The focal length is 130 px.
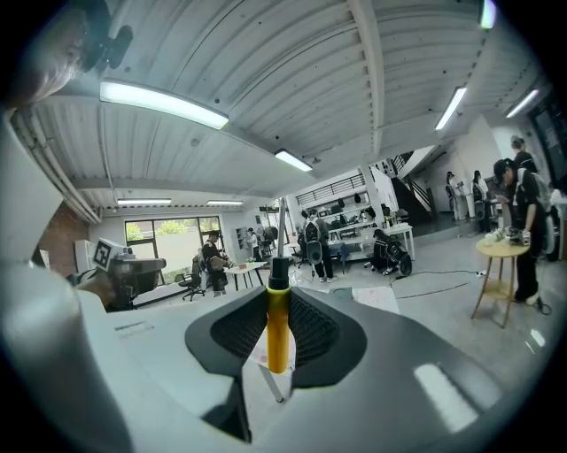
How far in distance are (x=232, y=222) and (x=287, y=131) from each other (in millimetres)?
4406

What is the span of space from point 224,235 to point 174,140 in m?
4.260

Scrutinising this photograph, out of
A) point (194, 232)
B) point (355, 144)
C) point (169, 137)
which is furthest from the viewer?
point (194, 232)

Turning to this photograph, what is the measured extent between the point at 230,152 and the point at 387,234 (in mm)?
3569

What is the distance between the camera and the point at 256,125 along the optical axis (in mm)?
1683

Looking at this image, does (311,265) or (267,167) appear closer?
(267,167)

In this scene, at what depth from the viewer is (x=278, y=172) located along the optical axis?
3.554 metres

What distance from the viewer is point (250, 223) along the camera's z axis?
235.23 inches

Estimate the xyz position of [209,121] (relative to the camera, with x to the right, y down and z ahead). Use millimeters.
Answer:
(-703, -1028, 1058)

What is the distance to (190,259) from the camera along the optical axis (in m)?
4.580

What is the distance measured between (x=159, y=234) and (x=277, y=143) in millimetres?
4980

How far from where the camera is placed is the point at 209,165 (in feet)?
7.801

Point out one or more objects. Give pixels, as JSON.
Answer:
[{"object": "yellow-handled screwdriver", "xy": [276, 326]}]

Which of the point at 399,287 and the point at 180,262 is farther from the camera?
the point at 180,262

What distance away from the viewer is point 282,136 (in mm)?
2062

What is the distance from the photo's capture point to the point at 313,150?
271.9cm

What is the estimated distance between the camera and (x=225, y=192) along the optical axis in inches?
143.81

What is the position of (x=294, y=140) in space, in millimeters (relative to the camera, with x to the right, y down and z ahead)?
(269, -1545, 2224)
